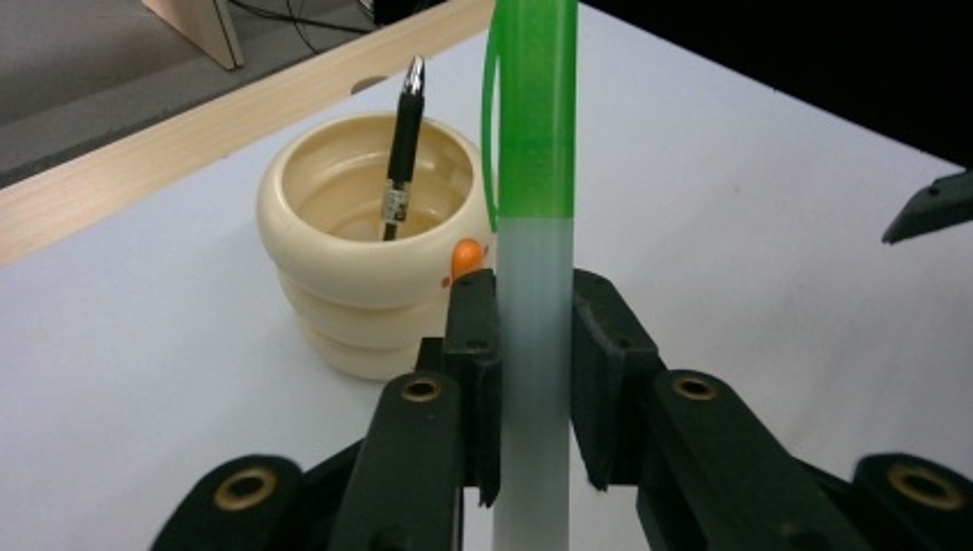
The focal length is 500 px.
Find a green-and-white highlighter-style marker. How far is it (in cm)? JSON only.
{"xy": [535, 26], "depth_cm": 8.9}
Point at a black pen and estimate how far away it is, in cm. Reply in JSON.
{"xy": [409, 97], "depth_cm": 21.2}
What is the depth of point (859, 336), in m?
0.29
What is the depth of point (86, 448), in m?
0.22
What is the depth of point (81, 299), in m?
0.27
